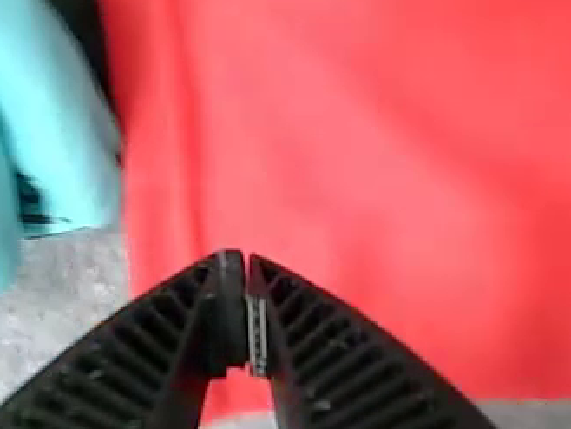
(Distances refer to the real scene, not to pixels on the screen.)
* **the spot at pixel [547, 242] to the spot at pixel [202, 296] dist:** 0.140 metres
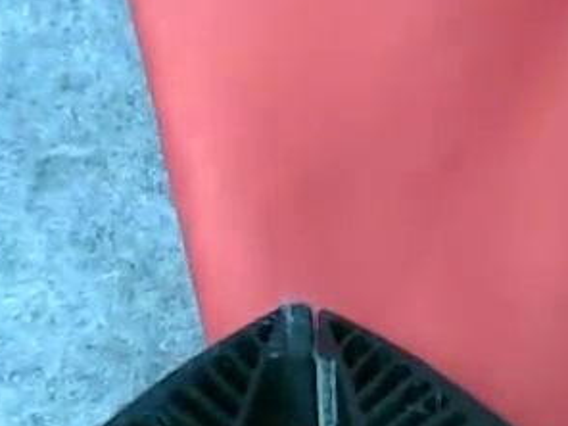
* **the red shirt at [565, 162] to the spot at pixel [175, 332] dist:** 0.083 metres
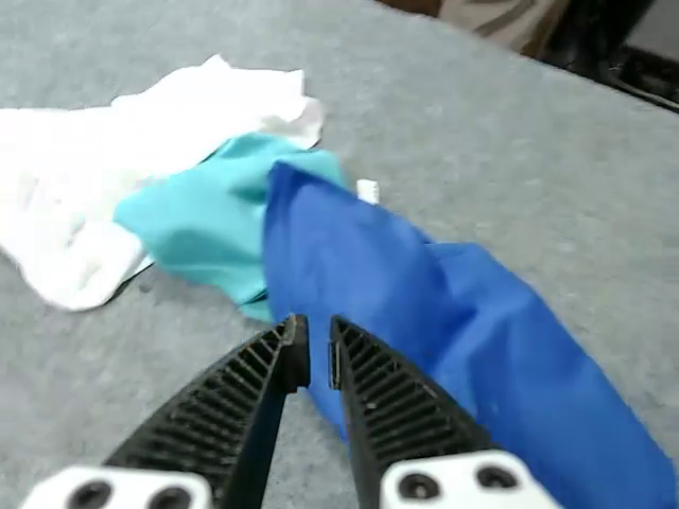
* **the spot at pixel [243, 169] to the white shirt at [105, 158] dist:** 0.127 metres
